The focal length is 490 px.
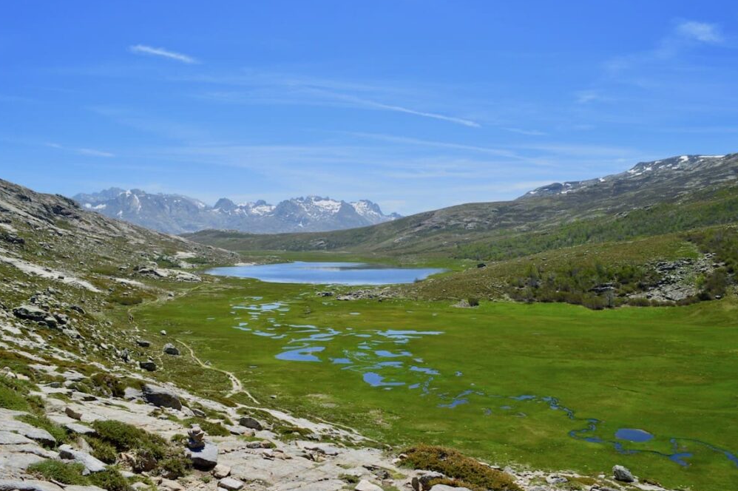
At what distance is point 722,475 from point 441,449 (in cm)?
2534

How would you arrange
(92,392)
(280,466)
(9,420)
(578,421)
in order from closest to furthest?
(9,420) → (280,466) → (92,392) → (578,421)

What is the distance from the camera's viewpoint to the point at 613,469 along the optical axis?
39755 mm

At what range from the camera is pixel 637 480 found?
38.8 m

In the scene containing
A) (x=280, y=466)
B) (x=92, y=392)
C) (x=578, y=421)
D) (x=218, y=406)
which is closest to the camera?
(x=280, y=466)

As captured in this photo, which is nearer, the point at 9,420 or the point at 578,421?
the point at 9,420

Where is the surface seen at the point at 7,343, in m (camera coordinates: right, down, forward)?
(-35.87, 9.73, 48.32)

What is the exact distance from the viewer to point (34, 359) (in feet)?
143

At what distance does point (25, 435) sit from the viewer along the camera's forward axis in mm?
21743

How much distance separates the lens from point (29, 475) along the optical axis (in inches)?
722

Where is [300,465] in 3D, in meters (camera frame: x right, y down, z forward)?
(-4.20, 13.52, 29.94)

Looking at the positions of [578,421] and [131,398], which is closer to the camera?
[131,398]

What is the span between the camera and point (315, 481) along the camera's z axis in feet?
89.6

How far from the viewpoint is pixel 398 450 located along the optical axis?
4144 centimetres

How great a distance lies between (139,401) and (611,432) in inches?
1842

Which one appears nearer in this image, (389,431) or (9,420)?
(9,420)

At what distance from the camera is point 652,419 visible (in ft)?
182

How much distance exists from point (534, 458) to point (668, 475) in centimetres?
1062

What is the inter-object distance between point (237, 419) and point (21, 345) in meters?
26.2

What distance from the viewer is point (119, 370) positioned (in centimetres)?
5150

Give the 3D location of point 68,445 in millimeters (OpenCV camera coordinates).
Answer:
(-13873, 9240, 22507)

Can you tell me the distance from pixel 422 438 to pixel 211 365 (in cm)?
4289

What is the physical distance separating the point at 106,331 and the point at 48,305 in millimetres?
9423
